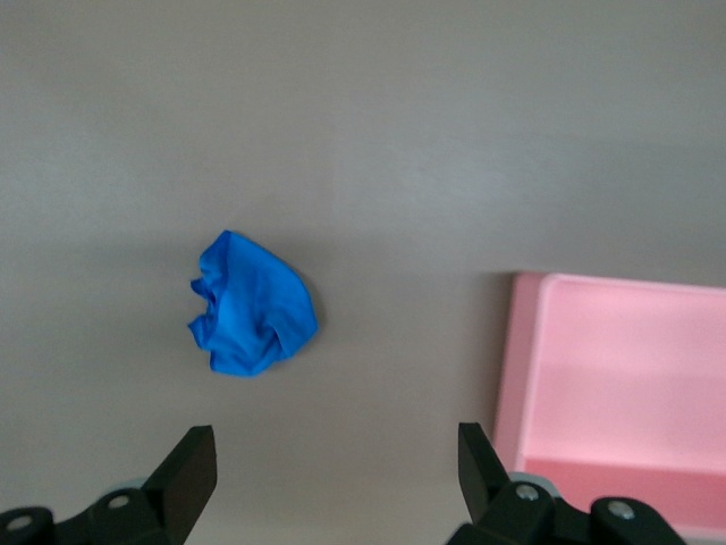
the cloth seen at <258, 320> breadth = 13.5 cm
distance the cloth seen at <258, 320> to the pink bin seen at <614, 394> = 41.3 cm
